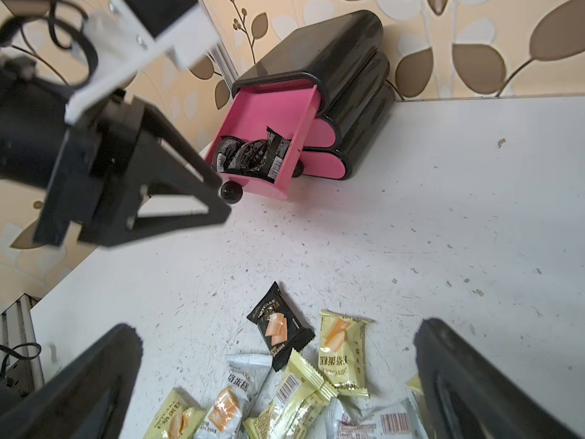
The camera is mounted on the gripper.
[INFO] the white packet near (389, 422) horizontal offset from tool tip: 9.3 cm right
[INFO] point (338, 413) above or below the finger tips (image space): Below
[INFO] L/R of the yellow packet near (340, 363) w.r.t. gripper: Right
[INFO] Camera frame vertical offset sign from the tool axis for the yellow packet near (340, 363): Down
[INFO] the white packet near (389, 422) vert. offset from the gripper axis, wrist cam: 17.6 cm down
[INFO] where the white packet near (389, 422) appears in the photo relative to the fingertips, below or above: Below
